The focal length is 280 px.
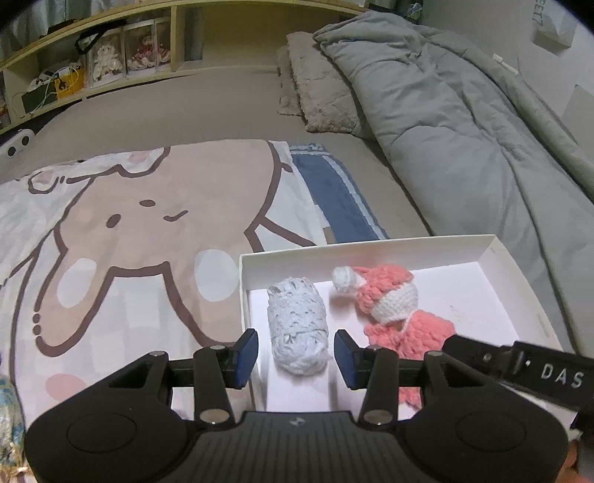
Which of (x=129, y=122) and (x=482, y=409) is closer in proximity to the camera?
(x=482, y=409)

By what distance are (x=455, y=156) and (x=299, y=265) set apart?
322 millimetres

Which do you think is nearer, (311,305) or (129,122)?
(311,305)

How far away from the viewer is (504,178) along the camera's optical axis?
1.023 ft

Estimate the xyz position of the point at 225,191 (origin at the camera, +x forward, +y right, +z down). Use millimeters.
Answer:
(339, -91, -102)

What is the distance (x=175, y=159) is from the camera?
1.215 ft

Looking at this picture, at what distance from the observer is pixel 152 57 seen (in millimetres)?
630

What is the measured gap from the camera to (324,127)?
0.543m

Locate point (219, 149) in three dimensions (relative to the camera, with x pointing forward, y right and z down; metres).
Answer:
(0.390, -0.119, -0.189)

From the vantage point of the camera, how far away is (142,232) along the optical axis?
288 millimetres

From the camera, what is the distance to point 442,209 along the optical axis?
35.7cm

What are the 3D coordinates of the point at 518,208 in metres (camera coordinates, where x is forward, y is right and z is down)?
(0.283, 0.305, -0.086)

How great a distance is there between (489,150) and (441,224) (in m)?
0.179

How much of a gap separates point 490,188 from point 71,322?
0.539 metres

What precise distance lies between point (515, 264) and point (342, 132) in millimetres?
460

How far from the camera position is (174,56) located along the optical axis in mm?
625

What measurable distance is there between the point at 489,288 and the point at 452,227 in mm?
101

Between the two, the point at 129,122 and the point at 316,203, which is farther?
the point at 129,122

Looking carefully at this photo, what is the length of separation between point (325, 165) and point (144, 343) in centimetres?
34.9

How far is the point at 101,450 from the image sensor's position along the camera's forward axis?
3.9cm

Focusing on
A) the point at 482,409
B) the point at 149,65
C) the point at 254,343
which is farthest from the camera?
the point at 149,65

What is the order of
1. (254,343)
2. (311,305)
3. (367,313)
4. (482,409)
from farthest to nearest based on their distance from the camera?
(367,313) → (311,305) → (254,343) → (482,409)

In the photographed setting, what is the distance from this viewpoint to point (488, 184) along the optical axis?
1.035 feet
